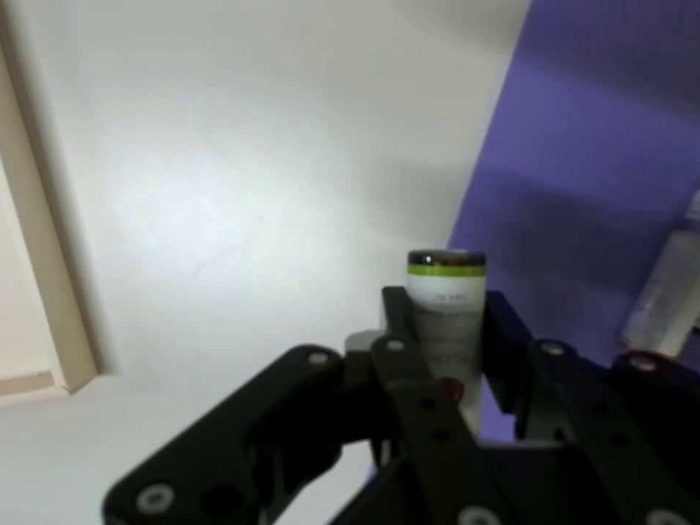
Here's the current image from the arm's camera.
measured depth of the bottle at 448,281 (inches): 6.0
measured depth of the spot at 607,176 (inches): 9.8
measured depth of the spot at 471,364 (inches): 6.1
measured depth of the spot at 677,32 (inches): 9.2
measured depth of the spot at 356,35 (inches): 9.8
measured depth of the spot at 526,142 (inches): 9.8
